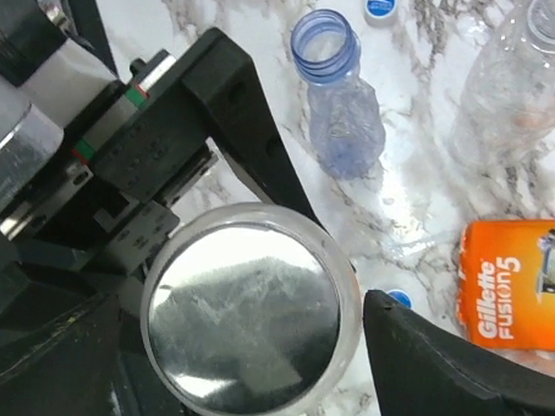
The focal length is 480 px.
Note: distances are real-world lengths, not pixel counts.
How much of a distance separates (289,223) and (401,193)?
0.997 feet

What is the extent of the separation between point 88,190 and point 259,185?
6.5 centimetres

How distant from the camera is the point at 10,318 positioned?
0.144 meters

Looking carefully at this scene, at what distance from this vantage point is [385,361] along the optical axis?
121 millimetres

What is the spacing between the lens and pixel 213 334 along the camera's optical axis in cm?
12.6

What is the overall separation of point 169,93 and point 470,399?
12.0cm

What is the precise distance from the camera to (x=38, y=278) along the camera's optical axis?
14.7cm

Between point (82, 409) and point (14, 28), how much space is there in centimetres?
8.7

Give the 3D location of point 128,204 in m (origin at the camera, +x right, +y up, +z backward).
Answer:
(-0.061, 0.001, -0.195)

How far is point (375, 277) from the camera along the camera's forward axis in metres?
0.418

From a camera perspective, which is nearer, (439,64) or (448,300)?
(448,300)

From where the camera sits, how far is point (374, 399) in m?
0.400

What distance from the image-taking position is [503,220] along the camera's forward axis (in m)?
0.386

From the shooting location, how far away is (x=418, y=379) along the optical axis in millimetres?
97

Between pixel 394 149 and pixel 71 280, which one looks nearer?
pixel 71 280

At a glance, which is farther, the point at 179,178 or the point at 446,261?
the point at 446,261

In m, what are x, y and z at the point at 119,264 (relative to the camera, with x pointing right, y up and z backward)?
(-0.072, -0.026, -0.216)
